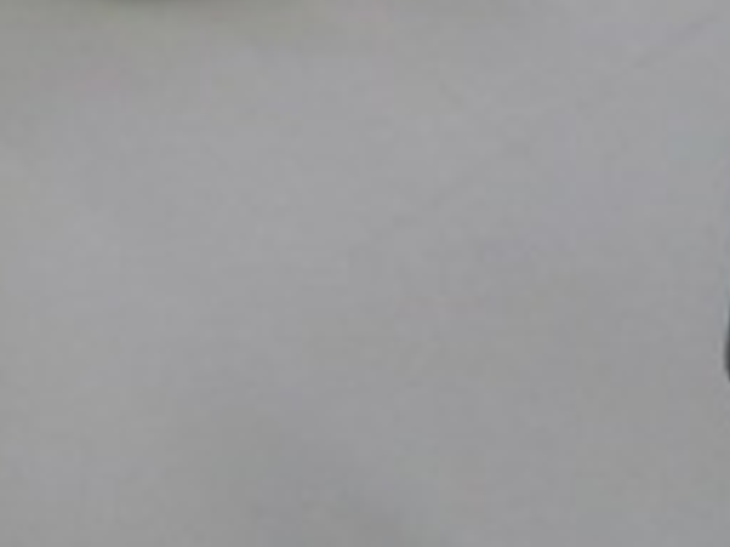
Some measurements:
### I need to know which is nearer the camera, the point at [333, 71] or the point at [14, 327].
The point at [14, 327].

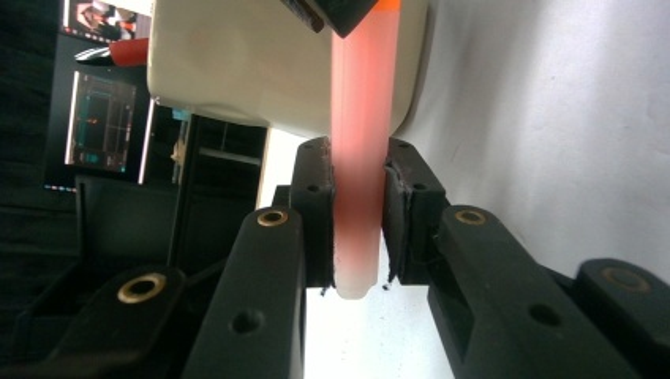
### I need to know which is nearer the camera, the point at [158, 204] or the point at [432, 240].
The point at [432, 240].

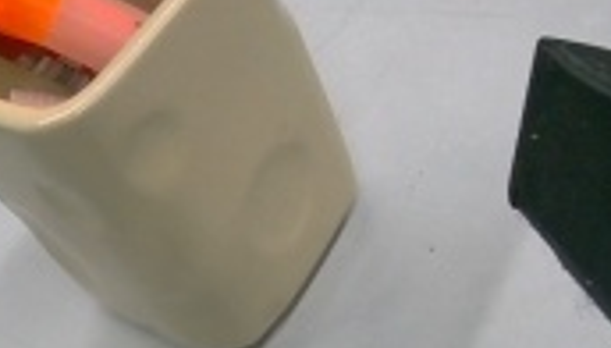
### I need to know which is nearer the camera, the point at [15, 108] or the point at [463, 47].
The point at [15, 108].

